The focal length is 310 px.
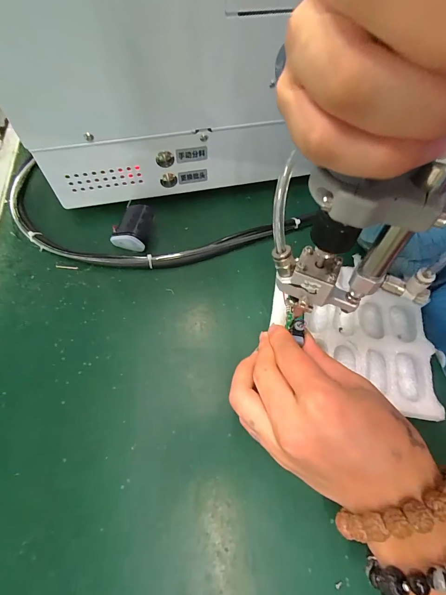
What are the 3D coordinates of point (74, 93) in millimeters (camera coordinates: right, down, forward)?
(-143, -196, 295)

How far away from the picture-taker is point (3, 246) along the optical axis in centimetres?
31.1

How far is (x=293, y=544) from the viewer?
20.3 cm

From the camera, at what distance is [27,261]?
0.30 meters

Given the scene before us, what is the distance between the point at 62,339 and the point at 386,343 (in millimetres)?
272

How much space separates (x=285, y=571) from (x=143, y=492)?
104mm

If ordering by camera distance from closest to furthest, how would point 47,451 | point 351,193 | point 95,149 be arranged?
point 351,193 < point 47,451 < point 95,149

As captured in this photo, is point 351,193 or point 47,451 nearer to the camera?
point 351,193

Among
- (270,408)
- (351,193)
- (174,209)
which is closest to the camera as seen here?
(351,193)

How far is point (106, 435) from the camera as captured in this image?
23.0 centimetres

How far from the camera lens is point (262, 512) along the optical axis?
0.21 metres

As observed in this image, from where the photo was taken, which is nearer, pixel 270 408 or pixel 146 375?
pixel 270 408

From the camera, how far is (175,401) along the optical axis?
0.801 feet

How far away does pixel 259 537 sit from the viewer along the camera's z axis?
7.98 inches

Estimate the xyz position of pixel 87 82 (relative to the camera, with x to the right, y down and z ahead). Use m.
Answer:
(-0.127, -0.202, 0.288)

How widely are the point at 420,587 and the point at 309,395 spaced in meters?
0.10

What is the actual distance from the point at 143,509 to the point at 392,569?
0.15 metres

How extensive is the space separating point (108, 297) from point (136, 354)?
0.07m

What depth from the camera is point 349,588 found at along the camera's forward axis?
0.19 m

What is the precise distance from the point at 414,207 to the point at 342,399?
0.335ft

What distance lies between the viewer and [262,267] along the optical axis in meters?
0.30

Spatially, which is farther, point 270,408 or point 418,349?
point 418,349

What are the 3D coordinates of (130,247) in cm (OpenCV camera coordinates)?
(-9.2, -5.0, 30.7)
